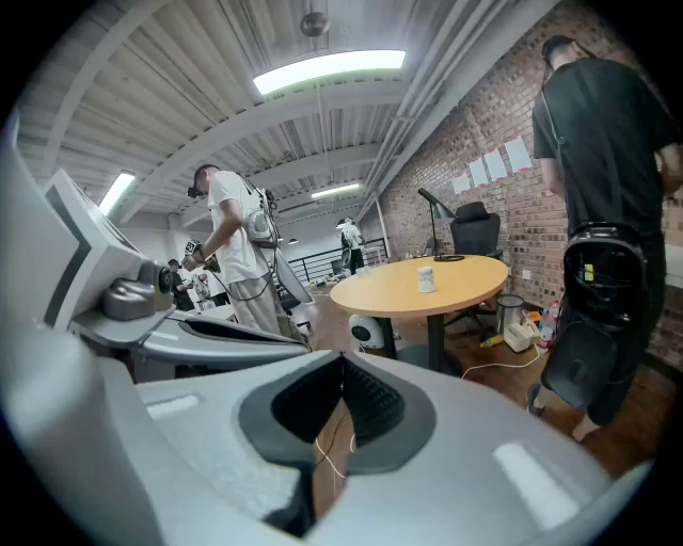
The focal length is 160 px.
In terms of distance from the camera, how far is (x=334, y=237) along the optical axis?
5341 mm

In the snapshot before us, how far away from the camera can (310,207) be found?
4972 millimetres

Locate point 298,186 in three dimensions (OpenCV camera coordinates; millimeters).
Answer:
(-1230, -2357, 4039)

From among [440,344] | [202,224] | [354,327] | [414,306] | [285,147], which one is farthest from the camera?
[202,224]

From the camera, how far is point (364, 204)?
17.105 feet

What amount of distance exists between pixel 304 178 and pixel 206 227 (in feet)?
10.544

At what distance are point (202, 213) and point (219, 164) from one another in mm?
1483

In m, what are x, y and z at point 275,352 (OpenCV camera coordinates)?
(-0.042, 0.051, 0.091)

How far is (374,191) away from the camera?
502.2 cm

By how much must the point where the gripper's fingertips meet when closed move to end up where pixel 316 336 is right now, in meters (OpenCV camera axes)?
(-0.345, 0.808, 1.924)

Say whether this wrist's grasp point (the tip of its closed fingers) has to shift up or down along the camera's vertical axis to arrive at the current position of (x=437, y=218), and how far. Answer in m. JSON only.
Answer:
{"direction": "up", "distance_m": 0.407}

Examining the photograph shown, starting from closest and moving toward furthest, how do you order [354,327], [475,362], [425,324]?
[475,362] → [354,327] → [425,324]

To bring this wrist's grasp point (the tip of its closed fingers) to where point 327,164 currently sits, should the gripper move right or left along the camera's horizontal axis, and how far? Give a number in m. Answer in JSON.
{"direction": "left", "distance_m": 0.316}

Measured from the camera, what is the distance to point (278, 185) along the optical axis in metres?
3.010

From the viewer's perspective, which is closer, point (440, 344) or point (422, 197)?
point (440, 344)

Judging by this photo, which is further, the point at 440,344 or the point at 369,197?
the point at 369,197

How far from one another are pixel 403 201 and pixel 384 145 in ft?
4.671

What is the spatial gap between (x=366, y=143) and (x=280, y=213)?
3.432 metres

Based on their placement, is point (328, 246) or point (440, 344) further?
point (328, 246)

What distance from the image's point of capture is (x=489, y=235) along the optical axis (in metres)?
1.128

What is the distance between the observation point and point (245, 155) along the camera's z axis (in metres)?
2.211

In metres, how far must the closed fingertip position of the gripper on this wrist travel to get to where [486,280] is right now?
0.681

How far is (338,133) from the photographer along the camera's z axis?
2.384m

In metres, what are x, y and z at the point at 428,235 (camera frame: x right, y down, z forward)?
(1.656, -0.708, 2.867)

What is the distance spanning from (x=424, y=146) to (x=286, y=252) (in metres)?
4.777

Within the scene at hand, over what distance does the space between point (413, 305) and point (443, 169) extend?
247.1 cm

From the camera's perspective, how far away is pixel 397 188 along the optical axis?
360.3 centimetres
